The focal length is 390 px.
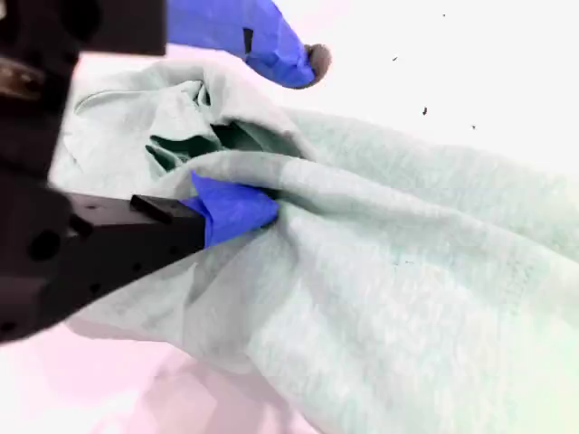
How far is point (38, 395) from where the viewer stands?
0.675 feet

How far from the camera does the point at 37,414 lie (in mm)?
201

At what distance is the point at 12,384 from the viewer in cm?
21.8

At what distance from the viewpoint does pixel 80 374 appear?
199 millimetres

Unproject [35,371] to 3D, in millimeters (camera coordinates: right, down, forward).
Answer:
(-146, 95, 214)

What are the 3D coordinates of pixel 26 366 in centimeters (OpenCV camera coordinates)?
(-15.4, 9.5, 21.8)

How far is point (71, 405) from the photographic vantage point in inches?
7.61

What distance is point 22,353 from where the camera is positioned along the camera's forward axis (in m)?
0.224

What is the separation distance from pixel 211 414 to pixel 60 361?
104 millimetres

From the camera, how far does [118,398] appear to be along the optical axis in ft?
0.601

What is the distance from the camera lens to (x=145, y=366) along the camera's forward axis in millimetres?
184

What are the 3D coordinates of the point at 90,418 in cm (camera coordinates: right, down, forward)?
(-10.1, 10.7, 18.5)

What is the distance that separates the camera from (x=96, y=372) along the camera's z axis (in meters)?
0.195
